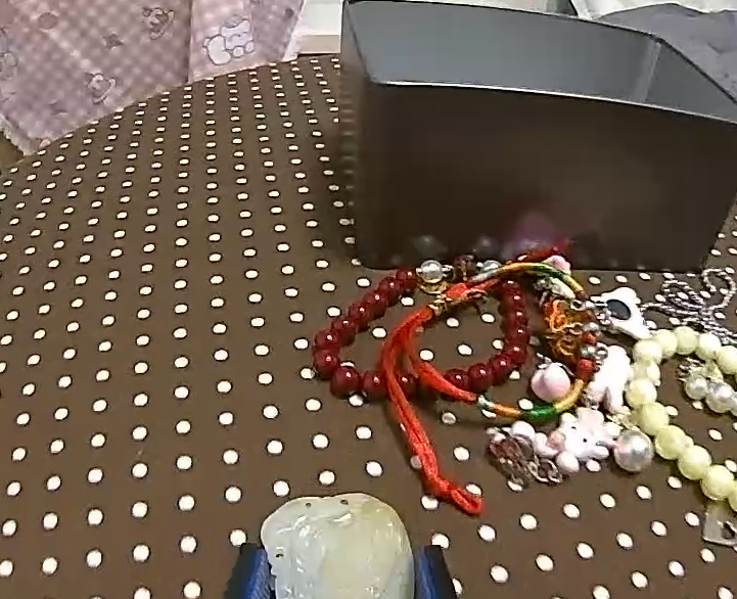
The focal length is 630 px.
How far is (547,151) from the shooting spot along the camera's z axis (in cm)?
18.9

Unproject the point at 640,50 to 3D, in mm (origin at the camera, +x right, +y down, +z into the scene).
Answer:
(122, -118, 254)

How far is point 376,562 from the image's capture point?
0.353 ft

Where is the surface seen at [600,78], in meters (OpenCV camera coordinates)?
(0.105, -0.105, 0.265)

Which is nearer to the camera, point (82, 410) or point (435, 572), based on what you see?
point (435, 572)

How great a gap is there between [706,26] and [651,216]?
140.1 centimetres

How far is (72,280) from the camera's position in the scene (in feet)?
0.660

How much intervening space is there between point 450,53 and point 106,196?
153mm

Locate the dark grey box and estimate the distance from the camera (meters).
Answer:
(544,136), 0.185 meters

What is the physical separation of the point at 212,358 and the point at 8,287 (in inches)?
3.40

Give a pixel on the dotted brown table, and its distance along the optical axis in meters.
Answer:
(33, 392), 0.165 meters

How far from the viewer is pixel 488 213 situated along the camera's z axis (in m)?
0.204

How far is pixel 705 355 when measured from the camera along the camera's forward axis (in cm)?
18.3

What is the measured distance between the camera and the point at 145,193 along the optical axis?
0.793ft

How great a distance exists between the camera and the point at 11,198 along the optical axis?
0.240 metres

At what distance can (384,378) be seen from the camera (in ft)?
0.554

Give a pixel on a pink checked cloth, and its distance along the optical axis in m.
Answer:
[104, 13], 0.820 m

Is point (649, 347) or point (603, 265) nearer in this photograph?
point (649, 347)

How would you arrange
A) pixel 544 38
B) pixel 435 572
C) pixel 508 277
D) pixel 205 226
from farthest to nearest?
pixel 544 38 > pixel 205 226 > pixel 508 277 > pixel 435 572

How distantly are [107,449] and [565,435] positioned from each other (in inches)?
4.73

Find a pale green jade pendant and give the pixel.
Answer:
(339,586)

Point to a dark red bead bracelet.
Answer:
[421, 335]
